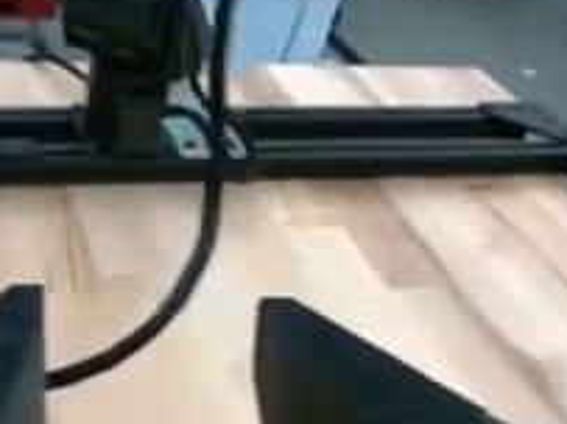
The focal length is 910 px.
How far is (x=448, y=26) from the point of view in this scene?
10.760 ft

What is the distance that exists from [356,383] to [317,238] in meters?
0.530

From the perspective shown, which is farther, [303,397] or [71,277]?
[71,277]

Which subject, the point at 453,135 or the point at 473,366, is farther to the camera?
the point at 453,135

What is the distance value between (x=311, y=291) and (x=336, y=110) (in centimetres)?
22.2

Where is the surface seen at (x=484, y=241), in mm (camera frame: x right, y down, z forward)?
(130, 19, 663)

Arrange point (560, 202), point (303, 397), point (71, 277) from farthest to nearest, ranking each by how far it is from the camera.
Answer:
point (560, 202)
point (71, 277)
point (303, 397)

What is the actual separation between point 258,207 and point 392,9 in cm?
279.5

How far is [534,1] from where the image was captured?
12.073 ft

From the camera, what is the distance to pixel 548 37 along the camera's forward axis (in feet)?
11.135

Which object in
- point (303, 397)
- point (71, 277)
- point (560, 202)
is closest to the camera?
point (303, 397)

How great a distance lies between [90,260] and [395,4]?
9.758ft

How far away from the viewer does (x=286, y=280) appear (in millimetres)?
569

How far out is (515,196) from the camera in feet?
2.384

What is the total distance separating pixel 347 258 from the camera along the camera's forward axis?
605 millimetres

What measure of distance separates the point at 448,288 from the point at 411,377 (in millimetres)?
524

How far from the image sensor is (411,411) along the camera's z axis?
0.080 meters

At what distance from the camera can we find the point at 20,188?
57.5cm

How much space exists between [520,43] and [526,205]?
269.9 cm

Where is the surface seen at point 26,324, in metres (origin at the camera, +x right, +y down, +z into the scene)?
(-0.026, 0.012, 0.090)

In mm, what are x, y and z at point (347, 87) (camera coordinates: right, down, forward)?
(51, -108, 812)

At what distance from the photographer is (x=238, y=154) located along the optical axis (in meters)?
0.637
